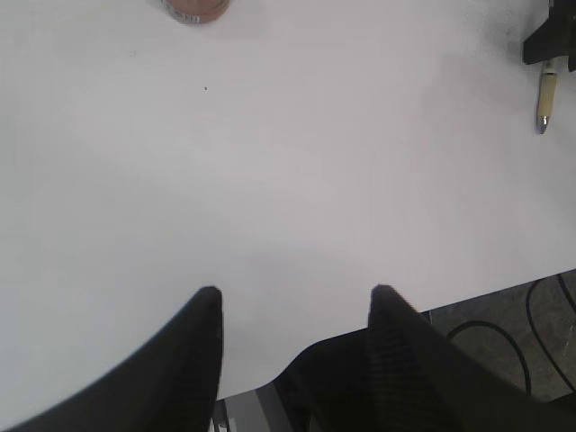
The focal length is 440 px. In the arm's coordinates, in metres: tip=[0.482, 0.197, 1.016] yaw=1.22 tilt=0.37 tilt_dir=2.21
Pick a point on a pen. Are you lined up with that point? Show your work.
Pen: pixel (549, 76)
Going straight down, the gripper lands at: (230, 221)
Error right in the picture ~ 0.290 m
Error up in the picture ~ 0.130 m
Picture right, in the arm's axes = (cos(yaw), sin(yaw)) = (cos(1.22), sin(1.22)) = (0.344, 0.939)
Picture up, in the arm's axes = (-sin(yaw), cos(yaw)) = (-0.939, 0.344)
Move = error right * picture right + error up * picture up = 0.290 * (0.344, 0.939) + 0.130 * (-0.939, 0.344) = (-0.022, 0.317) m
New position = tip + move = (0.482, 0.197) + (-0.022, 0.317) = (0.460, 0.514) m
Length of the move = sqrt((-0.022)**2 + 0.317**2) = 0.318 m
Lined up (within 0.02 m)? 0.318 >= 0.02, so no
